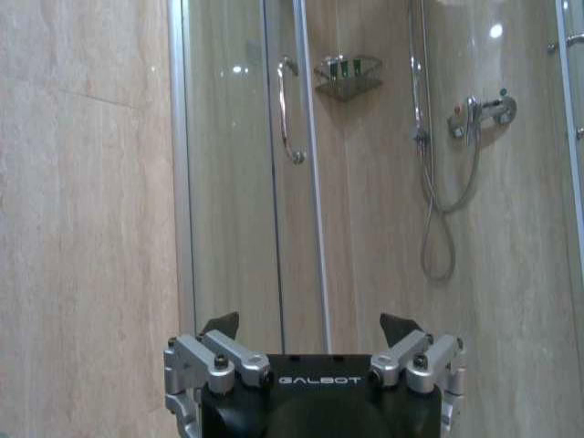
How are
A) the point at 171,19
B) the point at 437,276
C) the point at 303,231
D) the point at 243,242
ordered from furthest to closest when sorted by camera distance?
1. the point at 437,276
2. the point at 171,19
3. the point at 243,242
4. the point at 303,231

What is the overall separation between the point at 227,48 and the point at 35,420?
0.735 m

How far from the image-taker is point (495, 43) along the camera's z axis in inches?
41.89

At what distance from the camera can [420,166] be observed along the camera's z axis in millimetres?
1231

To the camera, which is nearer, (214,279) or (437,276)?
(214,279)

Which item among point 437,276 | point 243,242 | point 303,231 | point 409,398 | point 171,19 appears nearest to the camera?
point 409,398

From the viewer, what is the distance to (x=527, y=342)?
97.2 cm

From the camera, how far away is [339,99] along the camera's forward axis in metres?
1.462

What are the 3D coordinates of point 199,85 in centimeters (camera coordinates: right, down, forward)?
(-26.6, -27.6, 82.8)

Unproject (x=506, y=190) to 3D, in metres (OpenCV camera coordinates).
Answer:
(0.729, -0.070, 1.025)

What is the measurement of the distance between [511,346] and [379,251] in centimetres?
53.8

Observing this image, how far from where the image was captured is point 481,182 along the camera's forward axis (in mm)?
1077

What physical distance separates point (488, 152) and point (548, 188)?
0.640 ft

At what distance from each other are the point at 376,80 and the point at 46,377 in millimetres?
1370

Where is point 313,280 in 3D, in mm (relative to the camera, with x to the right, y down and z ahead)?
(34, 87, 557)

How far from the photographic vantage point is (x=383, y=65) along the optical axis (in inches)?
53.54

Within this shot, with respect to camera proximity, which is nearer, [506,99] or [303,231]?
[303,231]

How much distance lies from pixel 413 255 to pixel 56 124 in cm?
120.8

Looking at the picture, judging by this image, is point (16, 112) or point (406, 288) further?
point (406, 288)

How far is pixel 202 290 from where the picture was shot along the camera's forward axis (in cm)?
78.5

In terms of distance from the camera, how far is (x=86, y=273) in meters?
0.685

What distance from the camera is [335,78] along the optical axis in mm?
1365

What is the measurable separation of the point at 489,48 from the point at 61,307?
4.661 feet
